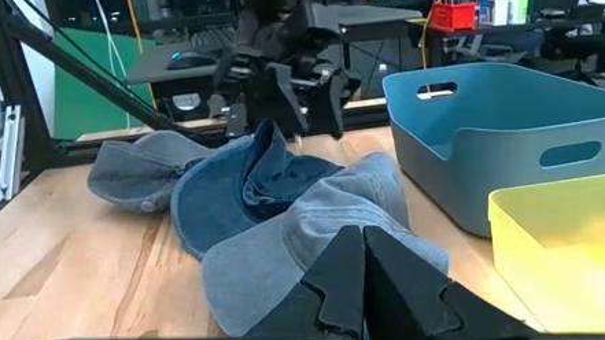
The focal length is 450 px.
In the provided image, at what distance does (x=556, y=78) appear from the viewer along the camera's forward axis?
20.10 inches

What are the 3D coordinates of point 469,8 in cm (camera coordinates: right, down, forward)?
(88.4, -85.0, 228.2)

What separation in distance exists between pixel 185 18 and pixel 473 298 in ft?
13.120

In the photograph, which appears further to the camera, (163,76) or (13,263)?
(163,76)

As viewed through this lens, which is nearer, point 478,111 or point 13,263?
point 13,263

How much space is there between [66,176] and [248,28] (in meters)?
0.402

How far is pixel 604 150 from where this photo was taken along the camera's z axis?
381mm

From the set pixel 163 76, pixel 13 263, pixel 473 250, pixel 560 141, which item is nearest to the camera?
pixel 560 141

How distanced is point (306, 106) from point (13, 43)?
46.2cm

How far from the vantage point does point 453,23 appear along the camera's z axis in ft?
7.521

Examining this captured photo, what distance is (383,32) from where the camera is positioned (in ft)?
3.885

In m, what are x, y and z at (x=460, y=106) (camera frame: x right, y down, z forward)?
(0.227, -0.092, 0.626)

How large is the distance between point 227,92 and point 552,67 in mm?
3919

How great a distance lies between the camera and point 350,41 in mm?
1178

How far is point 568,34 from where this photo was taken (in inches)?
133.85

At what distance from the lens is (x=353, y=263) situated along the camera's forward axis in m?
0.081

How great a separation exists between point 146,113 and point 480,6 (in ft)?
7.089

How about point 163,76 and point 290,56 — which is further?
point 163,76

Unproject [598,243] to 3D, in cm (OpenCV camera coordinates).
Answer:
(27.6, 6.8, 39.8)

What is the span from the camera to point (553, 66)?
3630mm

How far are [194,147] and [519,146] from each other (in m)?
0.469

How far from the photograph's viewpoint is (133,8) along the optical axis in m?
3.702

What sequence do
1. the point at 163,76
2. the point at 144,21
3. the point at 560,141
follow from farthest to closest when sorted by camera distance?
1. the point at 144,21
2. the point at 163,76
3. the point at 560,141
